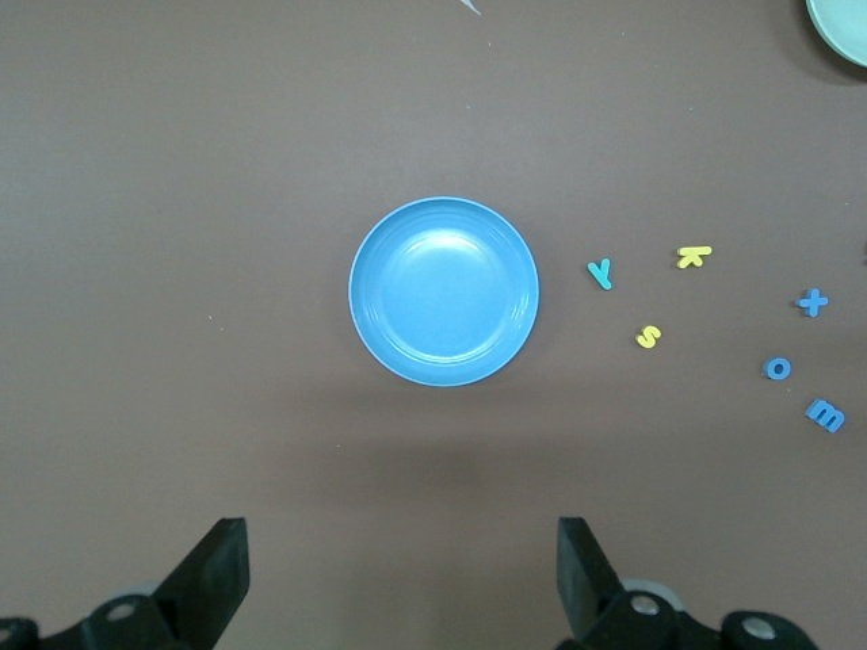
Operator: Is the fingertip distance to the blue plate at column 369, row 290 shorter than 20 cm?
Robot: no
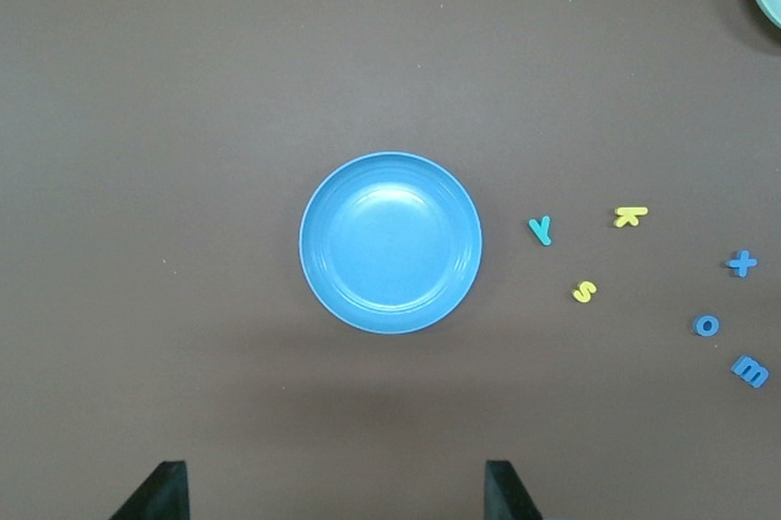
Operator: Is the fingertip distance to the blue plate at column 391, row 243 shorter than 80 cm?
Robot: yes
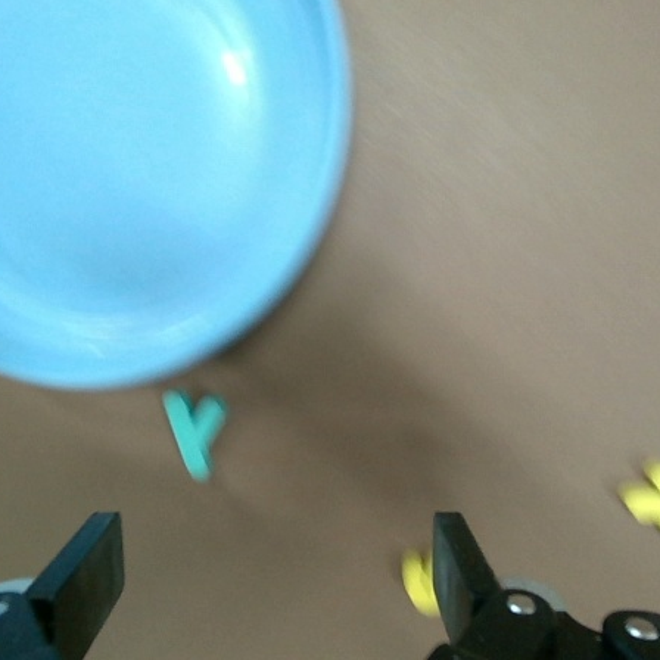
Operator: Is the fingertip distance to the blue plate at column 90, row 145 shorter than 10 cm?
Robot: no
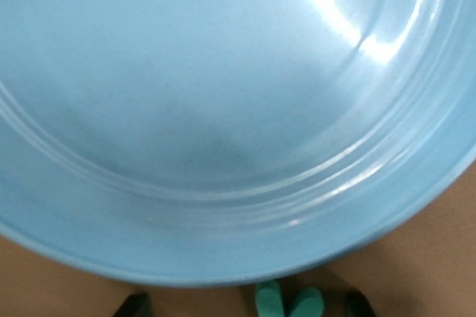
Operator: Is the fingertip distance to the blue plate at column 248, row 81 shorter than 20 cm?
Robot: yes
